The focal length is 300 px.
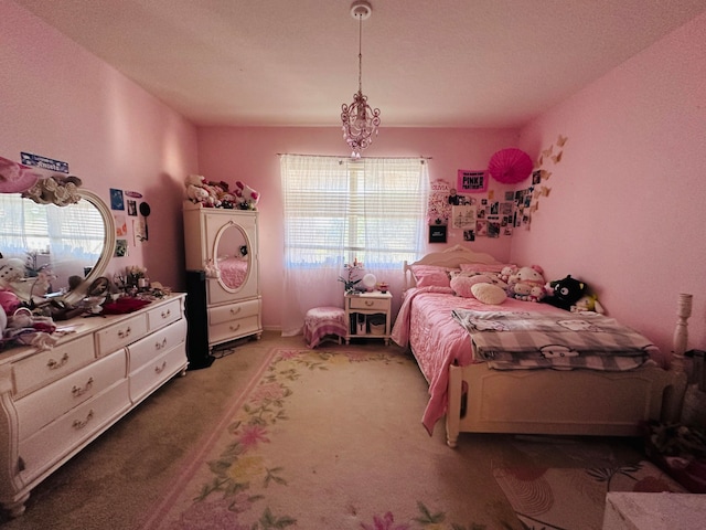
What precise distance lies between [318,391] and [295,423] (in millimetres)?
435

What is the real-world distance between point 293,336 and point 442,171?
2717 mm

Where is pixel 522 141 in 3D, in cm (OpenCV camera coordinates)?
(195, -142, 348)

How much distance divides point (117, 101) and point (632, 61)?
3.85 meters

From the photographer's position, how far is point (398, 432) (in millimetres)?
2004

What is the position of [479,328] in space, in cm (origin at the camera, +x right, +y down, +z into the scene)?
(78, 39, 186)

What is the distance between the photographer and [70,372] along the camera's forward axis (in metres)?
1.62

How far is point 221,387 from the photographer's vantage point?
254cm

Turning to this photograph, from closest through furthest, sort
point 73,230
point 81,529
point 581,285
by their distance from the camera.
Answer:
point 81,529 < point 73,230 < point 581,285

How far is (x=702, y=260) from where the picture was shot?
1.72m

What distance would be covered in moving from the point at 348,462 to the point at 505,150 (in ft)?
10.6

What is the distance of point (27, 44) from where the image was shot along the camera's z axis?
1.74 metres

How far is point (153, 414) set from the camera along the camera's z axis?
84.6 inches

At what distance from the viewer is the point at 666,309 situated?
1.91m

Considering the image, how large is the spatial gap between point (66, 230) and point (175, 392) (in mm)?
1417

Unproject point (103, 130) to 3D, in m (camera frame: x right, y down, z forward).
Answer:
(-1.90, -1.02, 2.29)

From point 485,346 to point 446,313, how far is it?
663 millimetres

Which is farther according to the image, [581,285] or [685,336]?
[581,285]

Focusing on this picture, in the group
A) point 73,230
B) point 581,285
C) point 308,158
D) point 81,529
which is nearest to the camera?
point 81,529

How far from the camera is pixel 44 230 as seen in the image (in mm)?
1866

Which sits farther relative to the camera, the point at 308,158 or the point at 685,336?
the point at 308,158

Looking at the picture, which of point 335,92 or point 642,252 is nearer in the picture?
point 642,252

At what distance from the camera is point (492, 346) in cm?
175
